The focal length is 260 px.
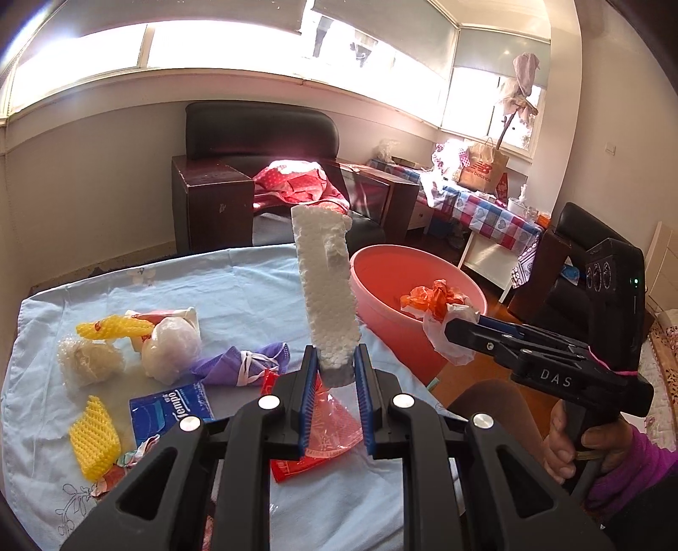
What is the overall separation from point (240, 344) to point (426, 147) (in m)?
2.477

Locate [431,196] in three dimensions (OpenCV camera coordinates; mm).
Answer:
(617, -598, 1556)

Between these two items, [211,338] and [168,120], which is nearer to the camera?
[211,338]

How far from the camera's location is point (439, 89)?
1788mm

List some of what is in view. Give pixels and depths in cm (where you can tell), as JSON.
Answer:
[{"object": "blue tablecloth", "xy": [237, 288], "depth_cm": 35.1}, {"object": "purple mask", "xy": [246, 360], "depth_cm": 23.1}, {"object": "blue tissue pack", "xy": [174, 420]}, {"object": "long white foam strip", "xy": [326, 288], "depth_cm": 13.0}, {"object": "pink bucket", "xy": [382, 271], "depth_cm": 47.2}, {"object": "white bag ball", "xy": [170, 348], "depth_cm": 19.0}]

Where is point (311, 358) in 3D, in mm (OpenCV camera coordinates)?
(-11, 30, 109)

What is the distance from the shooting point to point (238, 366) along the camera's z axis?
225 mm

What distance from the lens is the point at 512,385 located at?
0.302 metres

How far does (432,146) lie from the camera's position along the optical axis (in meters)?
2.132

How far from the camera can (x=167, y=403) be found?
0.167 m

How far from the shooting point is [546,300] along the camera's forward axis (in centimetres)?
109.6

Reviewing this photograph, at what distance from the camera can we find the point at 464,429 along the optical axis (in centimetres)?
6.6

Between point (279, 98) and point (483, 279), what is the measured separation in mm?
1693

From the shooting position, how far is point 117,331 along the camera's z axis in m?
0.165

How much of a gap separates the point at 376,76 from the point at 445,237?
1438 millimetres

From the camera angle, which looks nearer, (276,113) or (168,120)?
(168,120)

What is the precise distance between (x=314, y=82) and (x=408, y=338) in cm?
145.2

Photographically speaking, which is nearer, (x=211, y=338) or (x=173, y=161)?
(x=211, y=338)
